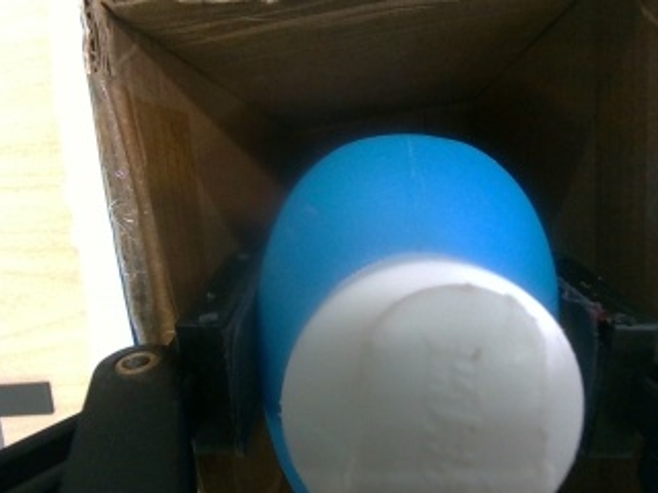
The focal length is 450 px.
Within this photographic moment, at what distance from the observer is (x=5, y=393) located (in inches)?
11.69

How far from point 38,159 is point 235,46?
238 mm

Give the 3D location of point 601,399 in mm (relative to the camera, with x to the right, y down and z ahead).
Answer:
(43, 24, 68)

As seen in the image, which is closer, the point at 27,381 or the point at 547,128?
the point at 547,128

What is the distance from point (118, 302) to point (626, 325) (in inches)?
10.58

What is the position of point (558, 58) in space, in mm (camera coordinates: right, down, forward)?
(59, -48, 110)

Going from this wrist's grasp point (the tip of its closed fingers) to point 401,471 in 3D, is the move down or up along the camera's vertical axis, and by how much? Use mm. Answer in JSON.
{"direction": "down", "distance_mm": 21}

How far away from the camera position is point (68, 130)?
0.871ft

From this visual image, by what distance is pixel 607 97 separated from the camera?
8.9cm

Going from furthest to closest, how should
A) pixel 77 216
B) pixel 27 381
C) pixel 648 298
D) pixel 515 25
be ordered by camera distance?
pixel 27 381, pixel 77 216, pixel 515 25, pixel 648 298

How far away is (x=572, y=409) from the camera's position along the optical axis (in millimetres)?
56

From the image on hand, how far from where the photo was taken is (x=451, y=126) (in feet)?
0.717

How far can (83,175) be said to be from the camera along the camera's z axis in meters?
0.266

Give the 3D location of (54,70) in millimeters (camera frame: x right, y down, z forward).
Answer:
(-157, -101, 263)

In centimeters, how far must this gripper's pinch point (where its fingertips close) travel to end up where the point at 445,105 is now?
13.2

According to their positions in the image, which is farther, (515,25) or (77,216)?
(77,216)

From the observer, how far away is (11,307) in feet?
0.950

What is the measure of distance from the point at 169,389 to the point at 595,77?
102 mm

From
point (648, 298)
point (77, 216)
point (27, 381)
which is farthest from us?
point (27, 381)

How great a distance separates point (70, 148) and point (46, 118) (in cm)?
2.4

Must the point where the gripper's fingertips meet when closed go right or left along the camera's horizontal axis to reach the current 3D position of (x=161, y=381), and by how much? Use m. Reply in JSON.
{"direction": "left", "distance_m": 0.039}

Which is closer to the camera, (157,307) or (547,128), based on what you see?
(157,307)

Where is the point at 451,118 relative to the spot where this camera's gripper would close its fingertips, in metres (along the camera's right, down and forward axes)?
(0.045, -0.071, 0.105)

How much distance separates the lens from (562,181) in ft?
0.313

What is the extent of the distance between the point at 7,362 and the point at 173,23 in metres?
0.302

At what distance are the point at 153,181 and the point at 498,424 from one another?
0.071m

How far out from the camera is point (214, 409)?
0.237ft
